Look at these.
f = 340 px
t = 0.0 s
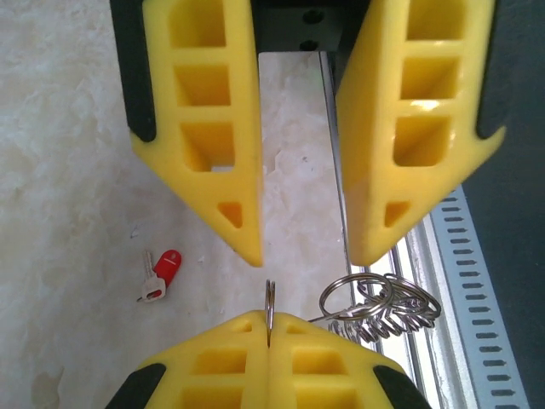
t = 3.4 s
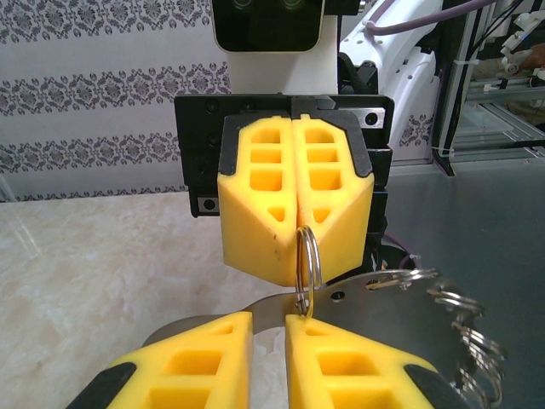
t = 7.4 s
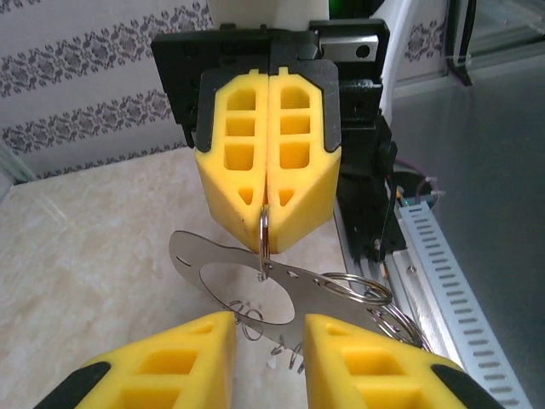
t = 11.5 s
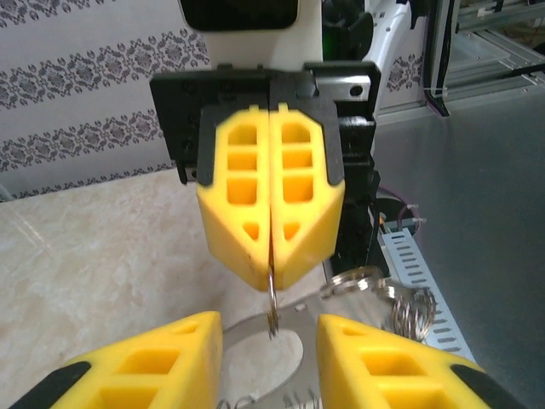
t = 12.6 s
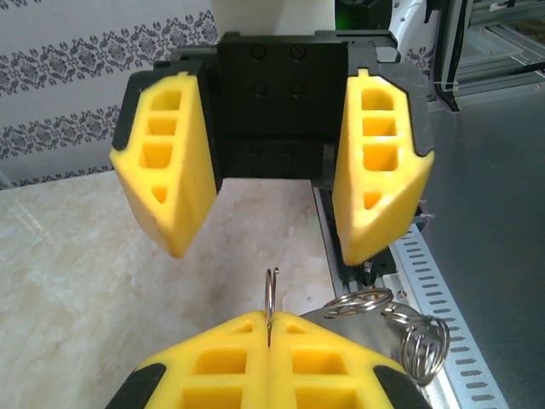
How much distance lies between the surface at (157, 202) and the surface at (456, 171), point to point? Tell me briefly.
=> Around 53.6 cm.
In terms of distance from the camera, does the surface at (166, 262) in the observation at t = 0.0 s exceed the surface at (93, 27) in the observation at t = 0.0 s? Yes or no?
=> no
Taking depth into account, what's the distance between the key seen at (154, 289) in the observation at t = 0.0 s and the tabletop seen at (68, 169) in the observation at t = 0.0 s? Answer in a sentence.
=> It comes to 18.4 cm.
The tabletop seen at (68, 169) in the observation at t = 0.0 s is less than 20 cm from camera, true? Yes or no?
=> no
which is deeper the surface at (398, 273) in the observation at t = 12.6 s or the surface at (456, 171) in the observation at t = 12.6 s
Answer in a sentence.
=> The surface at (456, 171) in the observation at t = 12.6 s, it's more distant.
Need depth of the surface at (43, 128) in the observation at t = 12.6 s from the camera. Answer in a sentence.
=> I'd say 71.7 cm.
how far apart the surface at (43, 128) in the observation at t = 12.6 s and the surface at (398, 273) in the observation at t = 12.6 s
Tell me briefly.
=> Close to 75.8 cm.
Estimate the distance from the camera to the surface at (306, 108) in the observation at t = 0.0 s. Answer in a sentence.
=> I'd say 40.2 cm.
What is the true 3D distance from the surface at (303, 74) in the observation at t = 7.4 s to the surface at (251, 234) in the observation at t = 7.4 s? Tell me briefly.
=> Around 6.3 cm.
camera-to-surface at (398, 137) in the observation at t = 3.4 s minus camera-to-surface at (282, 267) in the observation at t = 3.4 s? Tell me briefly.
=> About 31.6 cm further away.
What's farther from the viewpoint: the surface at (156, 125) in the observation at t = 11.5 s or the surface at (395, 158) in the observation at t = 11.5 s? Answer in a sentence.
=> The surface at (156, 125) in the observation at t = 11.5 s is further.
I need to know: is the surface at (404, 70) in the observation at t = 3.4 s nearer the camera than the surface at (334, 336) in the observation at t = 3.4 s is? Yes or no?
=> no
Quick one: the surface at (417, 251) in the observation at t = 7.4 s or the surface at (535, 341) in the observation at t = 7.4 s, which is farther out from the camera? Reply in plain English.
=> The surface at (417, 251) in the observation at t = 7.4 s, by depth.
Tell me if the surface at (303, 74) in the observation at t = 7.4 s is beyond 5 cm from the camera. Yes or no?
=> yes
